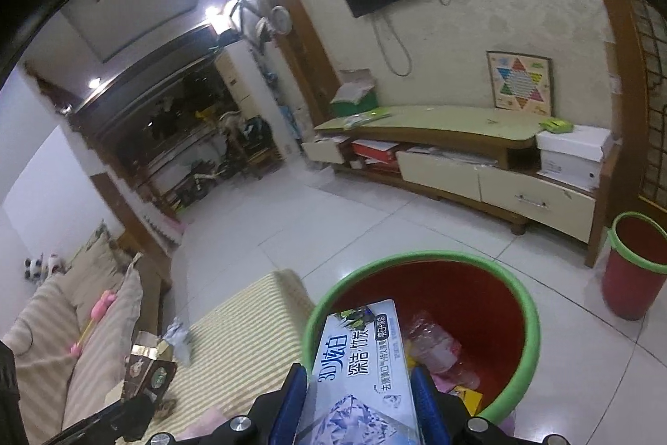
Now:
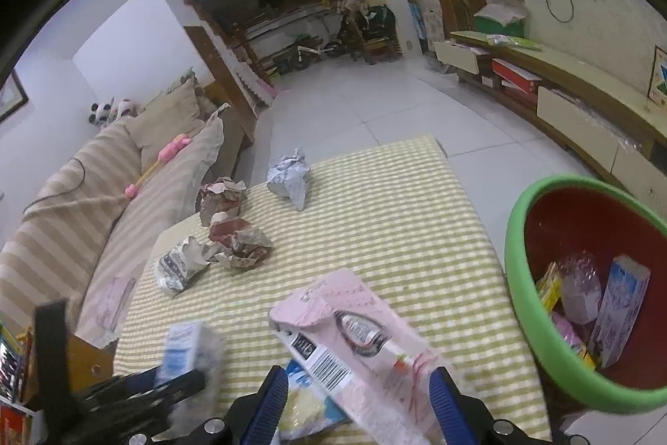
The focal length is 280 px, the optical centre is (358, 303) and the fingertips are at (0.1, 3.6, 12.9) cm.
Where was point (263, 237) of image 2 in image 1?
[169, 393]
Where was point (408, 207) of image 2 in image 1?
[251, 350]
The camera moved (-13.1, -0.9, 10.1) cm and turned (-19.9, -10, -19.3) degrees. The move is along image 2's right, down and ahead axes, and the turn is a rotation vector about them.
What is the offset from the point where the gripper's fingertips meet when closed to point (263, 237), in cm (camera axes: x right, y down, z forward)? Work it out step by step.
Match in image 1: (169, 393)
Lens distortion: too large to triangulate
Estimated depth ≈ 29.5 cm
Right of the camera ≈ -10.6 cm
Down from the camera ≈ -7.4 cm
Offset = (right, down, depth) − fingertips = (-10.6, -7.4, 29.5) − (0.1, 3.6, 12.9) = (-10.7, -11.0, 16.6) cm
Between the fingers? no
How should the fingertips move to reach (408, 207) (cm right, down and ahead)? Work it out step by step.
Match in image 1: (251, 350)
Lens distortion: too large to triangulate
Estimated depth ≈ 28.9 cm
Right of the camera ≈ 5.4 cm
Down from the camera ≈ -10.5 cm
Offset = (right, down, depth) − fingertips = (5.4, -10.5, 28.9) − (0.1, 3.6, 12.9) = (5.3, -14.1, 16.0) cm
Between the fingers? no
